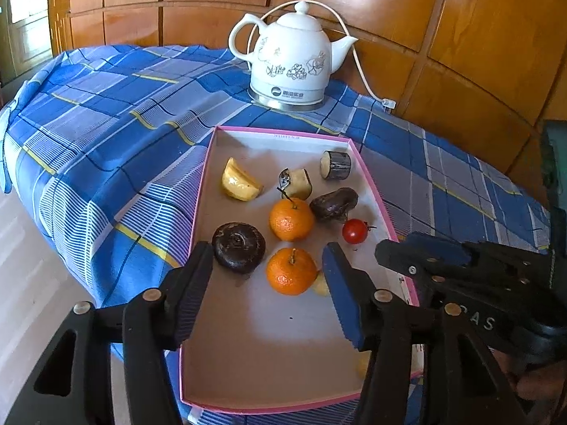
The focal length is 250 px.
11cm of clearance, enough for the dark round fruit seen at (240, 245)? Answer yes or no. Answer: Yes.
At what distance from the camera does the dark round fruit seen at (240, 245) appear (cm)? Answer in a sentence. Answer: Relative to the camera, the dark round fruit seen at (240, 245) sits at a depth of 19.9cm.
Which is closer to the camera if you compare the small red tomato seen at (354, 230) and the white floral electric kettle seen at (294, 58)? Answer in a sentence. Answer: Of the small red tomato seen at (354, 230) and the white floral electric kettle seen at (294, 58), the lower depth value goes to the small red tomato.
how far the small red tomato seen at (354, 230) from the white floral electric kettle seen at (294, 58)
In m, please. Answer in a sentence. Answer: The straight-line distance between the small red tomato seen at (354, 230) and the white floral electric kettle seen at (294, 58) is 0.293m.
